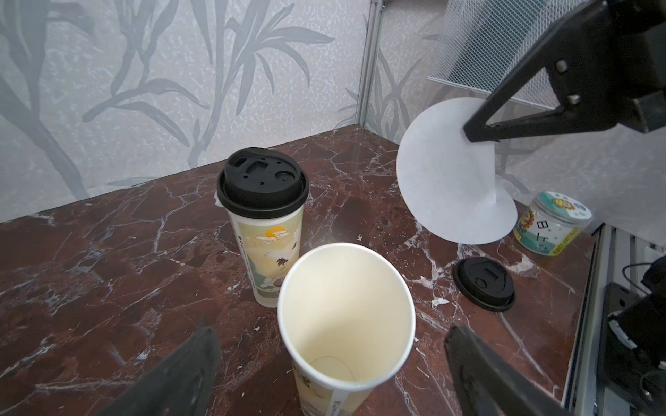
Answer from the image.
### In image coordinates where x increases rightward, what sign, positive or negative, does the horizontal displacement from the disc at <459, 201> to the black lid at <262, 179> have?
negative

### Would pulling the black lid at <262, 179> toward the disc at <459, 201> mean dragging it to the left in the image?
no

